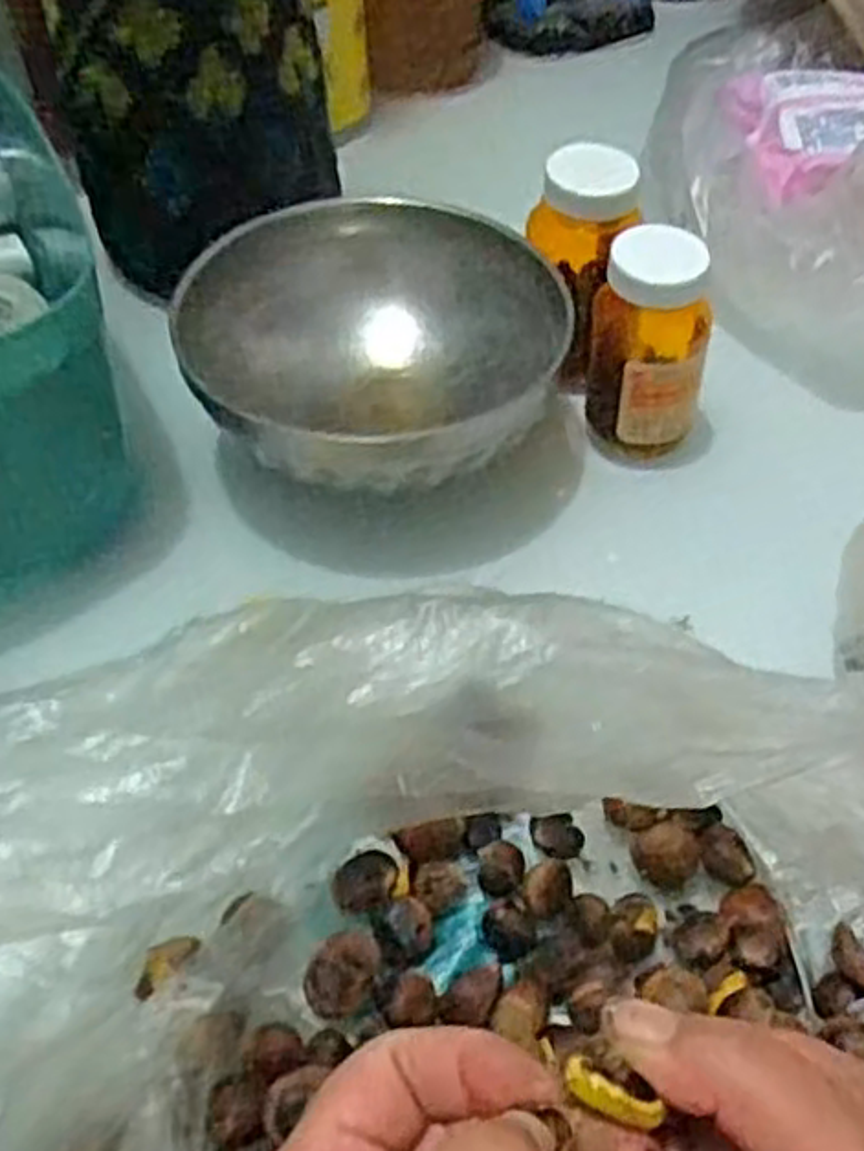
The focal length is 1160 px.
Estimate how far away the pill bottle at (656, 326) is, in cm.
49.1
